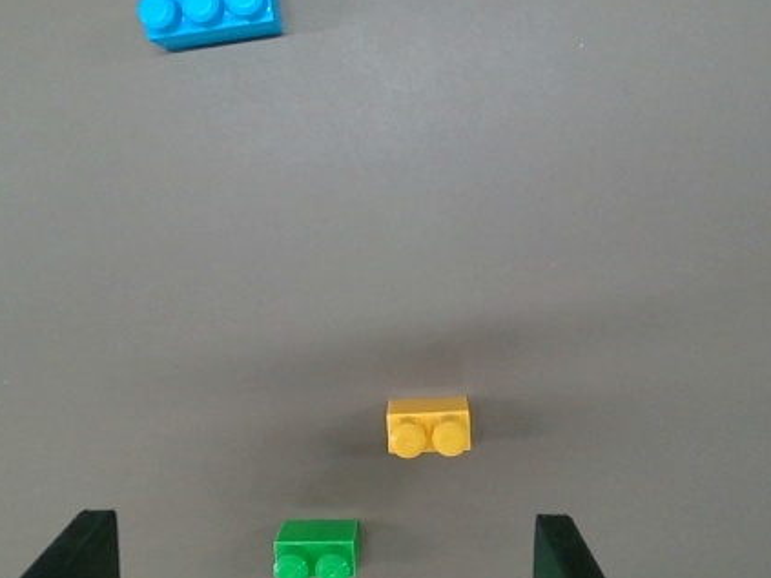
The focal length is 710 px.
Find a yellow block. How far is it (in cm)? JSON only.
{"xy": [423, 423], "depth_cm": 53.6}
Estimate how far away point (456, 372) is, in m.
0.565
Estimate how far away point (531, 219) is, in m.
0.546
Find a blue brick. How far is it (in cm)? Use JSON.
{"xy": [236, 10], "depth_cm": 49.1}
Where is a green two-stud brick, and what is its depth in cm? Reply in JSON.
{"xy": [314, 547], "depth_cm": 54.2}
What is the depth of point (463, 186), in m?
0.545
